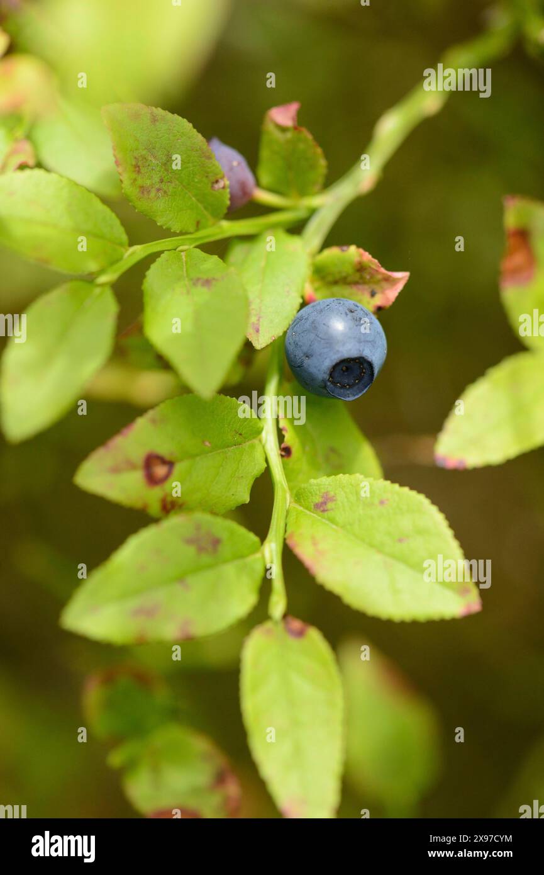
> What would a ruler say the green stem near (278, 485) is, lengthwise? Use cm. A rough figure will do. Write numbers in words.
two centimetres
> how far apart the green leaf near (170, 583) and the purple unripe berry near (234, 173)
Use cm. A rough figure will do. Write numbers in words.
four centimetres
